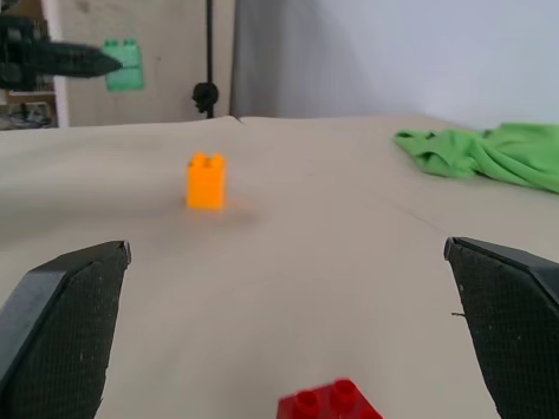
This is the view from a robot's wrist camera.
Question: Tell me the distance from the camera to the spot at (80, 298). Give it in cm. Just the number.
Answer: 7.5

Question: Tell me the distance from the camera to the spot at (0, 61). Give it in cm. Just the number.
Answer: 33.9

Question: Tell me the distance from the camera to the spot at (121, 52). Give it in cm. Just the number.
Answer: 36.9

